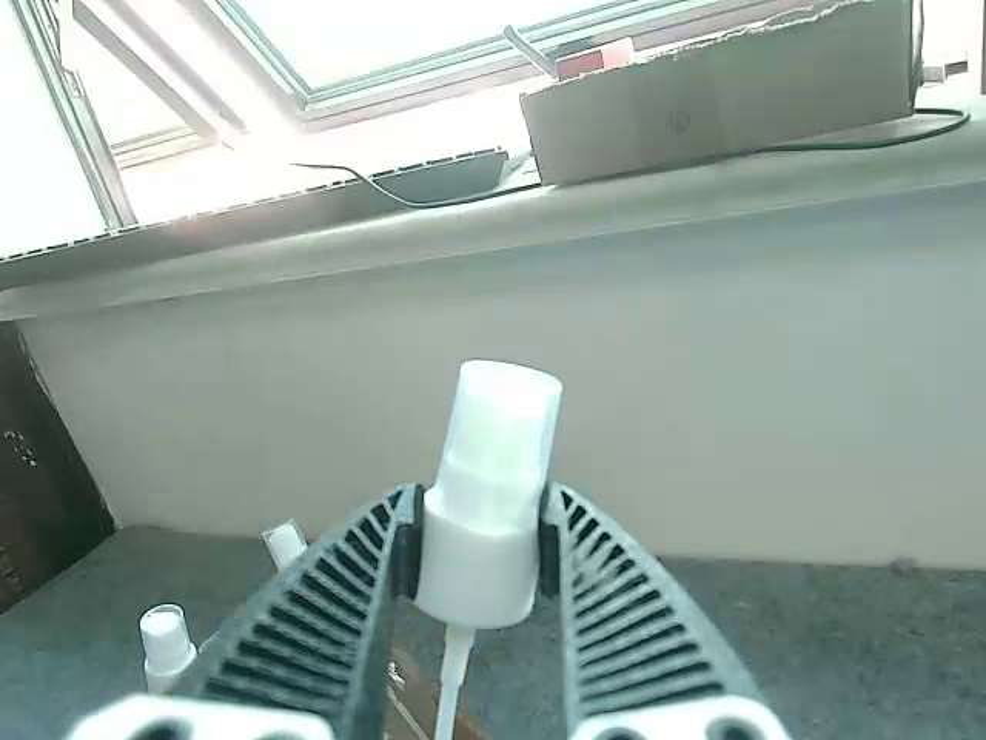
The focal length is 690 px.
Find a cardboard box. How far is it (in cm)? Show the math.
Position in the image: (806, 73)
Edge pixels: (531, 133), (911, 49)
Size in pixels = √((911 − 531)² + (133 − 49)²) = 389 px
Physical size ≈ 17.5 cm
Distance = focal length × physical size / size in pixels = 690 × 17.5 / 389 = 31.0 cm
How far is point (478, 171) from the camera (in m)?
0.42
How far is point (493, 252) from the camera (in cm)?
43.4
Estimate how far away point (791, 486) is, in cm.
42.9
